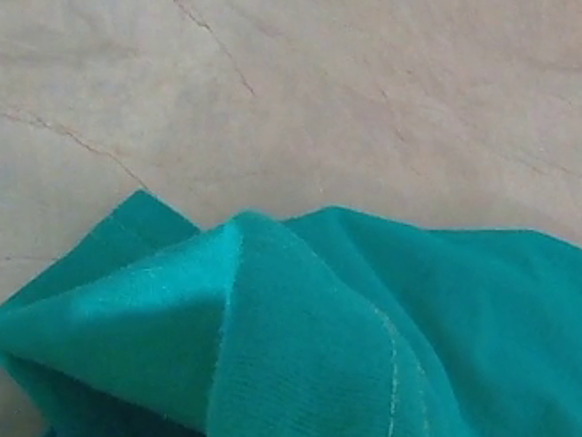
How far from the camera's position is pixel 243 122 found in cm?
24.3

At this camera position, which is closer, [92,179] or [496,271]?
[92,179]

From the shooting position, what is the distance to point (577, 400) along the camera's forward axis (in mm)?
251

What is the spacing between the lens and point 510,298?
0.251m

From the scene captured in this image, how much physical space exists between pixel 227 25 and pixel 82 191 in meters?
0.079

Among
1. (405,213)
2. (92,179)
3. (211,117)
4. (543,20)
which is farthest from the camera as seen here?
(543,20)

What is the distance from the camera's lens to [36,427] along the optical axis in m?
0.196

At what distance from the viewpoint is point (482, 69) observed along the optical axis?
0.299 m

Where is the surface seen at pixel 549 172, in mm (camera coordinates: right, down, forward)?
(117, -21, 303)

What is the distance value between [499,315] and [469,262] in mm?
22

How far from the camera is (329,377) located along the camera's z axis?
73 mm

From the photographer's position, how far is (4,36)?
0.709ft

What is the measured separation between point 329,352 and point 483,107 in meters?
0.242

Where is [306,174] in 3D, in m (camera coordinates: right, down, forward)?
(0.006, -0.016, 0.250)

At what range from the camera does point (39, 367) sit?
7.36 inches

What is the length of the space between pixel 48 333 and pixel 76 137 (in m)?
0.071

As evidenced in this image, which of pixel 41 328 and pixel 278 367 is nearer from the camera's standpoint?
pixel 278 367

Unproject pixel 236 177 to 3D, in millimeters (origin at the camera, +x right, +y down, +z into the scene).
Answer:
(-18, -14, 237)

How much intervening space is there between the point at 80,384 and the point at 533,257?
0.565ft

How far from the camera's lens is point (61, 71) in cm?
22.1

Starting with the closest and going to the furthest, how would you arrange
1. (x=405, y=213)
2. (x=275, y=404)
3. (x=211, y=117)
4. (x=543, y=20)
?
(x=275, y=404), (x=211, y=117), (x=405, y=213), (x=543, y=20)

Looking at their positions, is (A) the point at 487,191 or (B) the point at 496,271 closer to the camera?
(B) the point at 496,271

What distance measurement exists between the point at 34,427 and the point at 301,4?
170 millimetres
